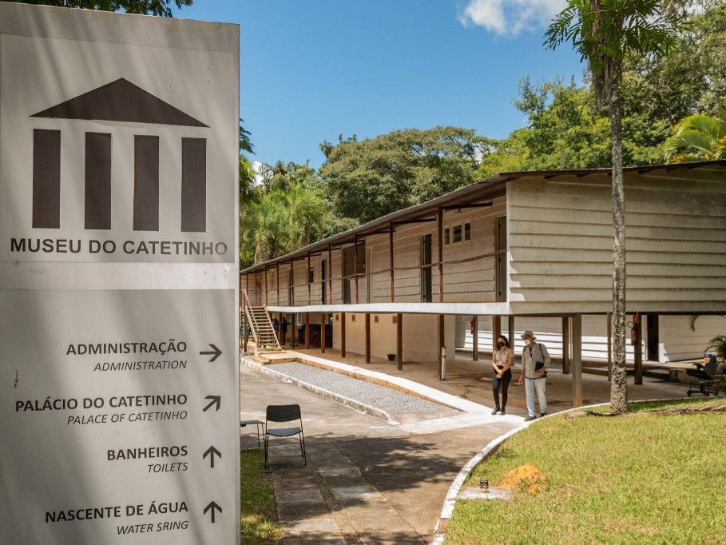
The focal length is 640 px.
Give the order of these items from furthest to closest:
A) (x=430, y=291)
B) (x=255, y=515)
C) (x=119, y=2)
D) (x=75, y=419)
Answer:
(x=430, y=291) → (x=119, y=2) → (x=255, y=515) → (x=75, y=419)

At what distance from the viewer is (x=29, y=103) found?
3.62 metres

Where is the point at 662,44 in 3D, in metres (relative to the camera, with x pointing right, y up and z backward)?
(6.03, 4.59, -12.79)

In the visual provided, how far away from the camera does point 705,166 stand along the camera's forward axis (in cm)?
1533

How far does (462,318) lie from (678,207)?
19137 mm

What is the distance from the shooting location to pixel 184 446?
3763 millimetres

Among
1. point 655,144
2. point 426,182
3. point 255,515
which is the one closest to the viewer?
point 255,515

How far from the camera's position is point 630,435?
9.91 metres

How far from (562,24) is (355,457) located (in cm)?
907

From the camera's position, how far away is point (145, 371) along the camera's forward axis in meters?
3.72

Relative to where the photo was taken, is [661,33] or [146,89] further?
[661,33]

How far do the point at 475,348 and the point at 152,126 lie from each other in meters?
24.7

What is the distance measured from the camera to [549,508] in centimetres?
676

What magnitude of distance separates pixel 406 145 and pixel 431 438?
121 feet

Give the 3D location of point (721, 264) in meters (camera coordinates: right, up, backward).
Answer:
(8.82, 0.21, -15.59)

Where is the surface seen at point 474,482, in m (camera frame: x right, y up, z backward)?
(1.39, -2.63, -8.04)

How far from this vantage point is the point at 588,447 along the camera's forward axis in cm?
929

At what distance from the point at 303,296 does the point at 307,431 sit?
23578mm

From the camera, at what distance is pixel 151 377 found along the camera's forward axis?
373 cm

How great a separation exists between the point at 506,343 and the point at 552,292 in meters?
1.47

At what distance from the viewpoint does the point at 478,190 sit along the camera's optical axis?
14152 millimetres

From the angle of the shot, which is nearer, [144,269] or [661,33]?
[144,269]
